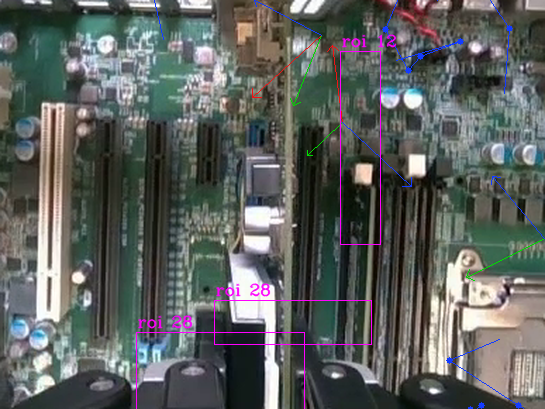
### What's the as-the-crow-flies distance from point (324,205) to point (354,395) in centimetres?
12.6 cm

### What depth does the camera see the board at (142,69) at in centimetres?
21.8 cm

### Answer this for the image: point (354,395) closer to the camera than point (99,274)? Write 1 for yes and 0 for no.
1

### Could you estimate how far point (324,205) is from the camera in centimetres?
23.3 cm

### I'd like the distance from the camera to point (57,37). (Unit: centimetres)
21.3 cm

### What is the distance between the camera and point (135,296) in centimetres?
22.8 cm

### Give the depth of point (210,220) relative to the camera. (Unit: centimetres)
22.8 cm

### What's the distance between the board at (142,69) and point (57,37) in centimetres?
3.8 cm

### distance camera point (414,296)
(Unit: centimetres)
23.9 cm

